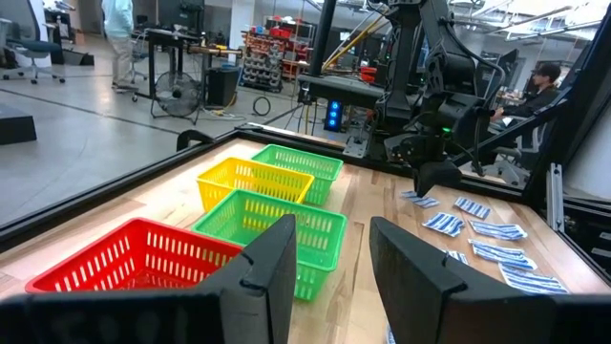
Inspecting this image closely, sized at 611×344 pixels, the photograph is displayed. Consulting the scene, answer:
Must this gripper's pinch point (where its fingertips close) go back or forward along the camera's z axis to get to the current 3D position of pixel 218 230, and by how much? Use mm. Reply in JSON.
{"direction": "forward", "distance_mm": 273}

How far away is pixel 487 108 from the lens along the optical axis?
47.7cm

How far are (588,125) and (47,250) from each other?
93.3cm

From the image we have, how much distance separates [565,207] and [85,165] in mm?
2538

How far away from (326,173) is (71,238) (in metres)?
0.411

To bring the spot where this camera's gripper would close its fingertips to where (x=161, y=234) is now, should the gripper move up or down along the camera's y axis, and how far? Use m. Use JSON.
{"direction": "down", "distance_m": 0.043}

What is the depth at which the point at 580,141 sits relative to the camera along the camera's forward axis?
25.21 inches

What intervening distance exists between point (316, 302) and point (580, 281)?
41.7cm

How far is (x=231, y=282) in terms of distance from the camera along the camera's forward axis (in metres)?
0.062

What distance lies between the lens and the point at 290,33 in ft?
12.465

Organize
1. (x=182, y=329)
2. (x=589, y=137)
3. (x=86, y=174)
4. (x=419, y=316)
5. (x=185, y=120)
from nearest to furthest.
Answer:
(x=182, y=329)
(x=419, y=316)
(x=589, y=137)
(x=86, y=174)
(x=185, y=120)

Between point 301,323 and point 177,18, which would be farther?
point 177,18

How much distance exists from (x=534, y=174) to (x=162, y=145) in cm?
261.0

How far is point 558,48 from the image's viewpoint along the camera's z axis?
10.808ft

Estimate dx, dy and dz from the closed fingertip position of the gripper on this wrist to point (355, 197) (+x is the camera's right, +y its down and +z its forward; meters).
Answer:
(0.082, 0.024, 0.490)

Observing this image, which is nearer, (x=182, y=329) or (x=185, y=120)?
(x=182, y=329)

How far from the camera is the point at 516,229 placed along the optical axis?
575 mm

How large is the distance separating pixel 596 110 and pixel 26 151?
2.976 meters

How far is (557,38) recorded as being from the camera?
3276mm

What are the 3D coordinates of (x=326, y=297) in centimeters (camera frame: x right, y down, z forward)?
(2.1, 14.0, 35.1)

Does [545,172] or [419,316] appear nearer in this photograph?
[419,316]

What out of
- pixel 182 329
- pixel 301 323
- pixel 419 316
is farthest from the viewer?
pixel 301 323

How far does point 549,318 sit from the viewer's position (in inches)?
1.47

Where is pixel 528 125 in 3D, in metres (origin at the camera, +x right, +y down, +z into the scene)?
(0.479, -0.107, 0.665)

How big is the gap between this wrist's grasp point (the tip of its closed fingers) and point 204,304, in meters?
0.077

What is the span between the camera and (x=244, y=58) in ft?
13.222

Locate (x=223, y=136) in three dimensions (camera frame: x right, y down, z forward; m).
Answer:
(-0.213, -0.098, 0.780)
